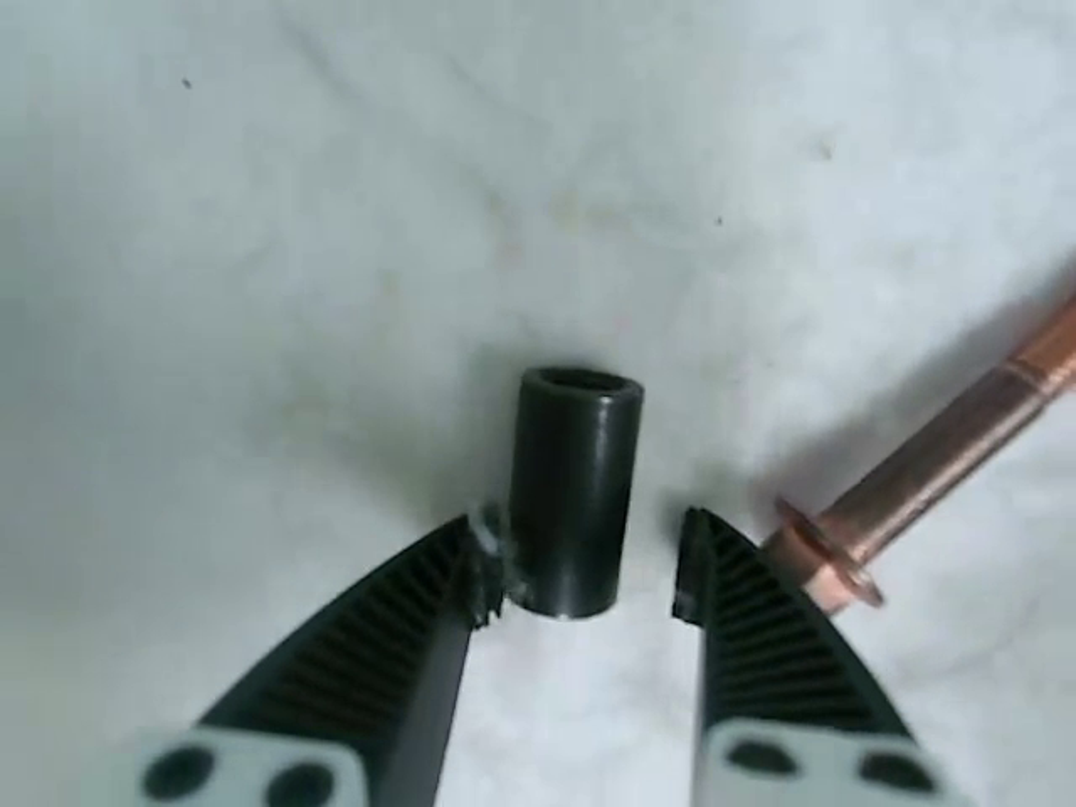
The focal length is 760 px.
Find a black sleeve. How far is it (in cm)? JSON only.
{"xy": [574, 488], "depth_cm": 11.0}
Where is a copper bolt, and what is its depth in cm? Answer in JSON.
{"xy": [942, 456], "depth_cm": 10.9}
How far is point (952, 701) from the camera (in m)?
0.129
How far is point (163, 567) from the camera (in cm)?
11.7
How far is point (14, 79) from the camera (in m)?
0.098
